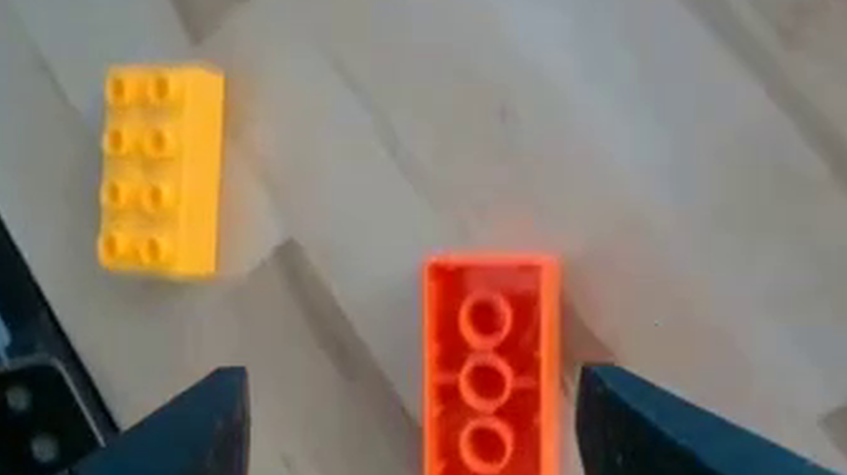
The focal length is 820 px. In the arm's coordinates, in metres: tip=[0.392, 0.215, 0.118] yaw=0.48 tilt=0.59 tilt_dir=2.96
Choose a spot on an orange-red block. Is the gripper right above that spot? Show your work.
Orange-red block: pixel (491, 291)
Spot straight below the gripper: (600, 322)
Error right in the picture ≈ -0.021 m
Error up in the picture ≈ 0.009 m
Picture right, in the arm's axes = (cos(yaw), sin(yaw)) = (cos(0.48), sin(0.48)) = (0.887, 0.462)
Picture up, in the arm's axes = (-sin(yaw), cos(yaw)) = (-0.462, 0.887)
Move = error right × picture right + error up × picture up = -0.021 × (0.887, 0.462) + 0.009 × (-0.462, 0.887) = (-0.023, -0.002) m
New position = tip + move = (0.392, 0.215) + (-0.023, -0.002) = (0.369, 0.213) m
Length of the move = √((-0.023)² + (-0.002)²) = 0.023 m
Lined up (within 0.02 m)? 0.023 ≥ 0.02, so no
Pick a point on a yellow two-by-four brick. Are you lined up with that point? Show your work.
Yellow two-by-four brick: pixel (165, 99)
Spot straight below the gripper: (600, 322)
Error right in the picture ≈ -0.118 m
Error up in the picture ≈ 0.063 m
Picture right, in the arm's axes = (cos(yaw), sin(yaw)) = (cos(0.48), sin(0.48)) = (0.887, 0.462)
Picture up, in the arm's axes = (-sin(yaw), cos(yaw)) = (-0.462, 0.887)
Move = error right × picture right + error up × picture up = -0.118 × (0.887, 0.462) + 0.063 × (-0.462, 0.887) = (-0.134, 0.001) m
New position = tip + move = (0.392, 0.215) + (-0.134, 0.001) = (0.258, 0.216) m
Length of the move = √((-0.134)² + 0.001²) = 0.134 m
Lined up (within 0.02 m)? 0.134 ≥ 0.02, so no
